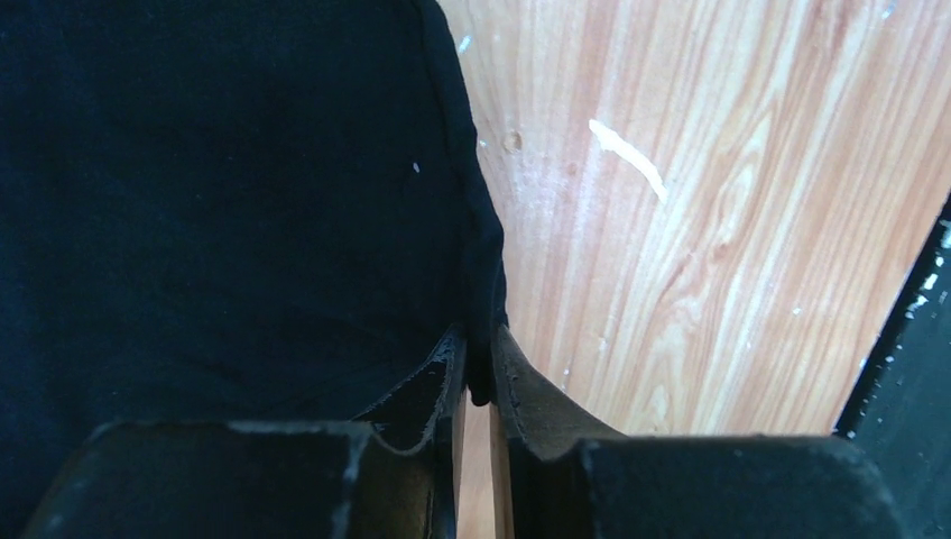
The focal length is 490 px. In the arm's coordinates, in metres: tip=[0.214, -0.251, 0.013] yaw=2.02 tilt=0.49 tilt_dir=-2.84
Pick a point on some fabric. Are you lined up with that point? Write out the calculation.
Fabric: pixel (252, 229)
Where the gripper would land: (478, 320)
Gap right in the image ≈ -0.064 m
Gap up in the image ≈ 0.033 m
Image right, in the arm's axes = (cos(yaw), sin(yaw)) = (cos(2.02), sin(2.02)) = (-0.434, 0.901)
Image up, in the arm's axes = (-sin(yaw), cos(yaw)) = (-0.901, -0.434)
Move = gap right × image right + gap up × image up = -0.064 × (-0.434, 0.901) + 0.033 × (-0.901, -0.434) = (-0.002, -0.072) m
New position = tip + move = (0.214, -0.251) + (-0.002, -0.072) = (0.212, -0.323) m
Length of the move = √((-0.002)² + (-0.072)²) = 0.072 m
Lined up (within 0.02 m)? 0.072 ≥ 0.02, so no
